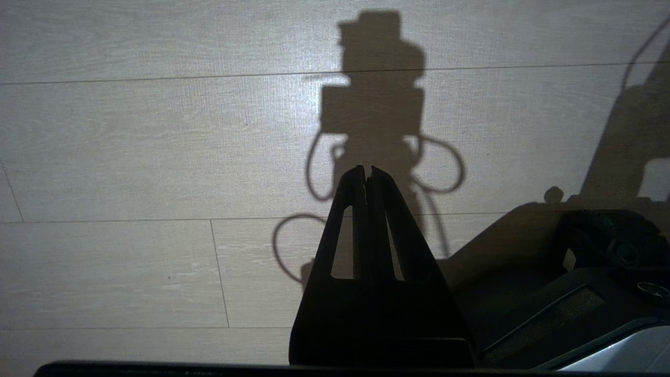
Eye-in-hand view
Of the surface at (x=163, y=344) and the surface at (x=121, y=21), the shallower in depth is the surface at (x=121, y=21).
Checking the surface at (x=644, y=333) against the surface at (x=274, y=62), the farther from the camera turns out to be the surface at (x=274, y=62).
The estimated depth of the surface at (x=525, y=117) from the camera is 43.7 cm.
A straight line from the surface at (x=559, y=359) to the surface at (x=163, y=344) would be 58.1 cm long.
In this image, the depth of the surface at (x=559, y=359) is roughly 27.0 cm.
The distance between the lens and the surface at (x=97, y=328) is 57.2 cm.
